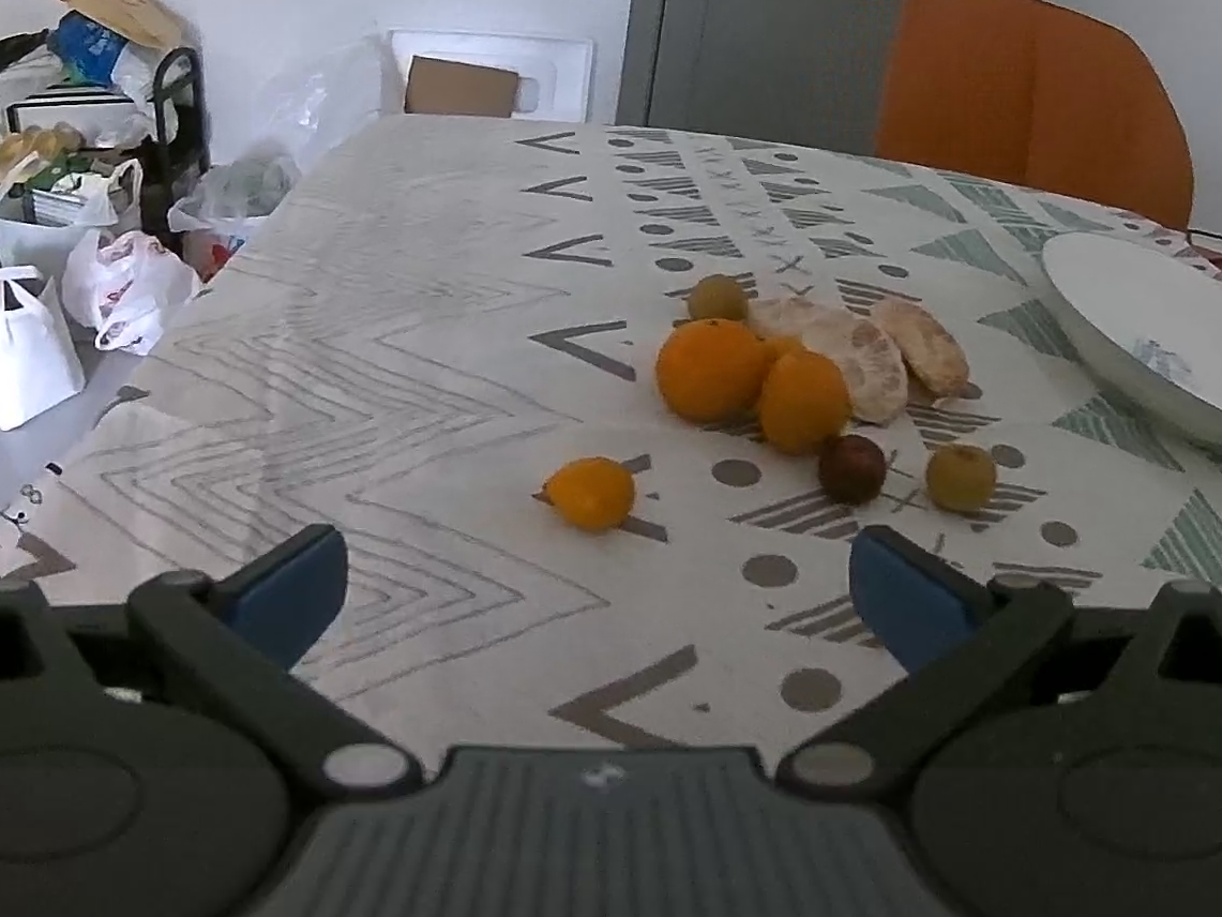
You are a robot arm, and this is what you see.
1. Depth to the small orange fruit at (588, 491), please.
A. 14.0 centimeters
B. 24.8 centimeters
B. 24.8 centimeters
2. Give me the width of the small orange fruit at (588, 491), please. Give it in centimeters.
2.5 centimeters
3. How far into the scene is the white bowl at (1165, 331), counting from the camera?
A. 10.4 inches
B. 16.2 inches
B. 16.2 inches
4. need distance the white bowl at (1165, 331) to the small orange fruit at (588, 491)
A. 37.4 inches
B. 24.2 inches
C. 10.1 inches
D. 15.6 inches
D. 15.6 inches
